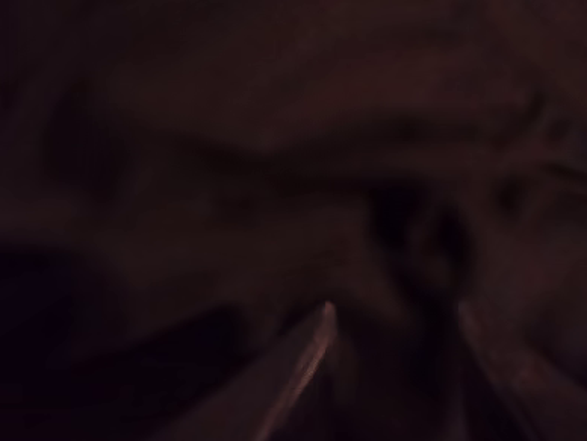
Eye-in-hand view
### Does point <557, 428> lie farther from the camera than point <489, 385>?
nope

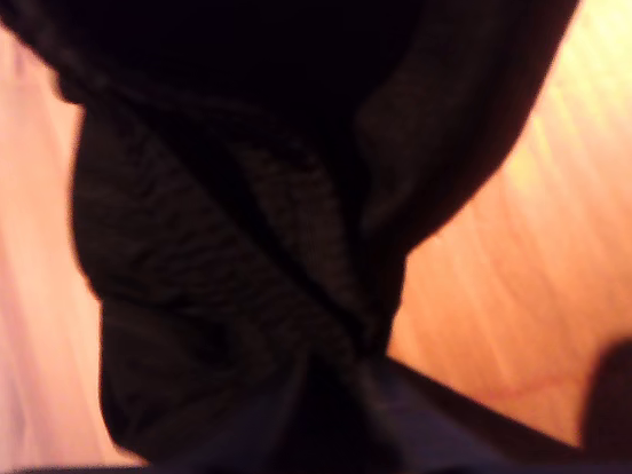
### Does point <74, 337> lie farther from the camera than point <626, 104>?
yep

